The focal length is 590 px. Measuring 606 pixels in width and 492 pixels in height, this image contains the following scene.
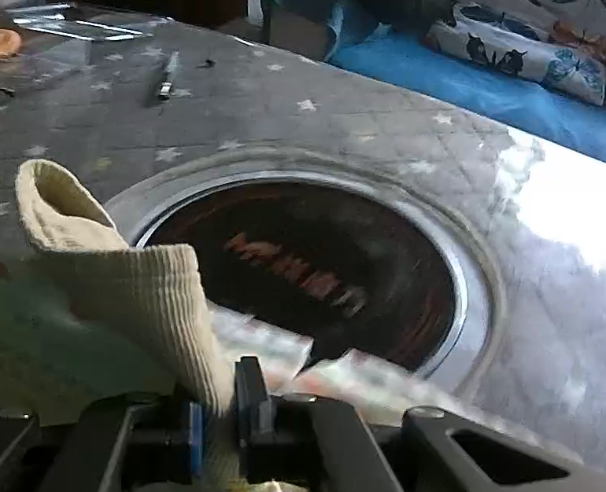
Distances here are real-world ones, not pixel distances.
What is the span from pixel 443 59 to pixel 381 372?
4.970 ft

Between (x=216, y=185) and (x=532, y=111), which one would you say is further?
(x=532, y=111)

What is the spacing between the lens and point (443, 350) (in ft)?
1.192

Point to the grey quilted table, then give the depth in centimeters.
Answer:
(375,125), 59.9 centimeters

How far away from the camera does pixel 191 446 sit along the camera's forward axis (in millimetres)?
89

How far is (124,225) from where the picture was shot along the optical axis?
440mm

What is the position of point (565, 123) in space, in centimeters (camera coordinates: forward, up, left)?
(141.1, 31.3, -70.1)

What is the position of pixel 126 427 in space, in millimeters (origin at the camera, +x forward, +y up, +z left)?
(86, -29, 27)

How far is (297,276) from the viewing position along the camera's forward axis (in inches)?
16.19

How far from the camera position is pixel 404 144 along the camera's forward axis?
1.871 feet

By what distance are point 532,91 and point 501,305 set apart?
1.350m

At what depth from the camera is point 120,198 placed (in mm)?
465

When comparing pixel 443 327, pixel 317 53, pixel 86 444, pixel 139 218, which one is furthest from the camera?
pixel 317 53

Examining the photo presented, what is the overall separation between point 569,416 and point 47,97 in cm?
60.4

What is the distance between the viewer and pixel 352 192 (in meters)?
0.501

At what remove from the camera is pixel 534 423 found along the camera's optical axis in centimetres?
31.8

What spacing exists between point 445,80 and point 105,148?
1213mm

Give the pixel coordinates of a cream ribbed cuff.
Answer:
(131, 290)

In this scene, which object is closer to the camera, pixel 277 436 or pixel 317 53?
pixel 277 436
